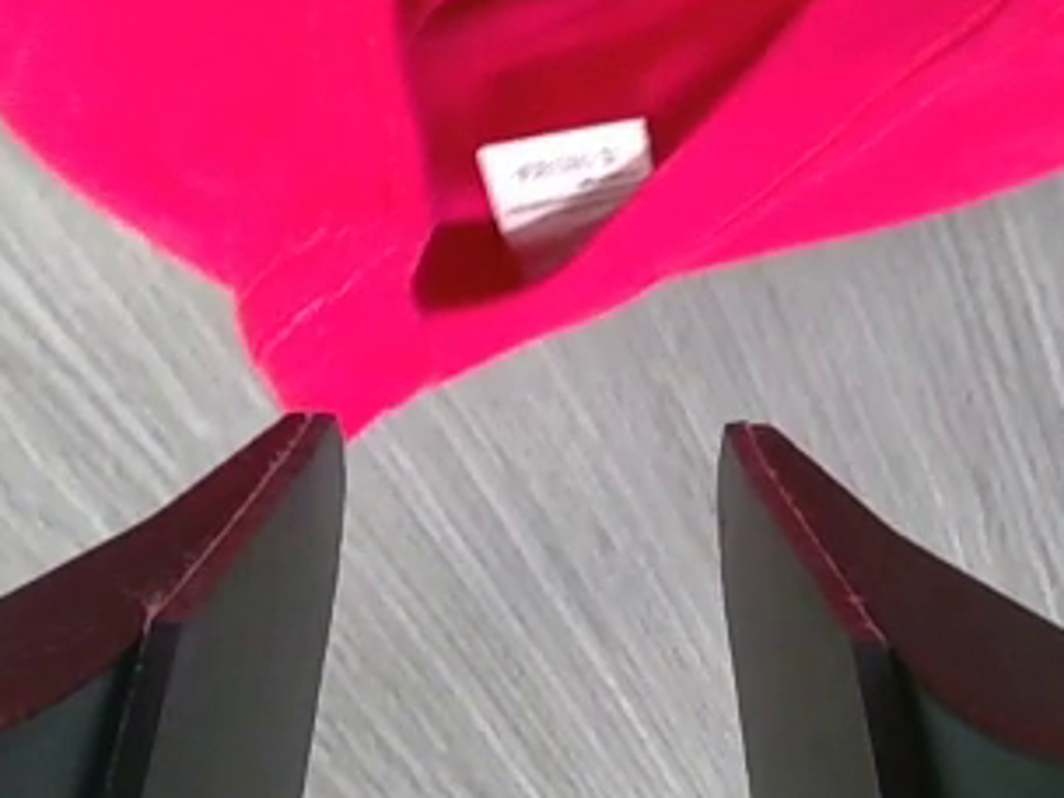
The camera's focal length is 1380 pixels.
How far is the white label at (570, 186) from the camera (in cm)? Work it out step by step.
Real size ≈ 1.5 cm
Edges: (561, 135), (578, 231)
Size in pixels = √((578 − 561)² + (231 − 135)²) = 97 px
Distance = focal length × real size ÷ size in pixels = 1380 × 1.5 ÷ 97 = 21.3 cm
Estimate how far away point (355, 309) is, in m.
0.196
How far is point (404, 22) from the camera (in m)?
0.176
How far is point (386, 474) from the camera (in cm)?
24.9
